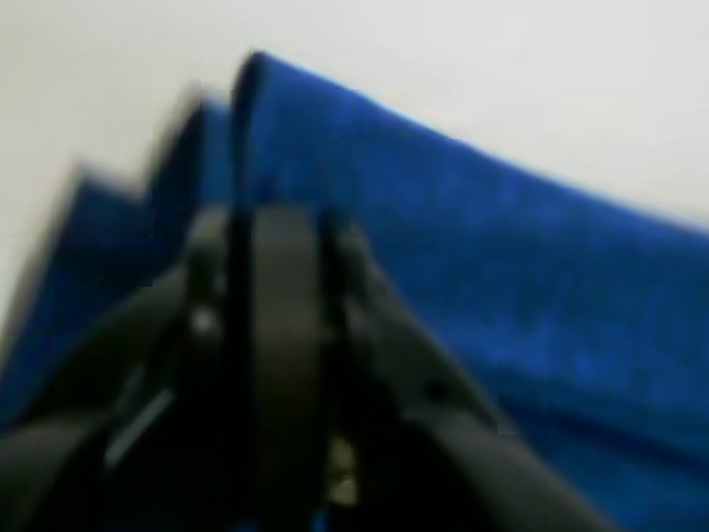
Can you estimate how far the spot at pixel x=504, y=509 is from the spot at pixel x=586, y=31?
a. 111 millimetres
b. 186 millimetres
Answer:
b
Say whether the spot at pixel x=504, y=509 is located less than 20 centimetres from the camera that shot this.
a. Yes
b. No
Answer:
a
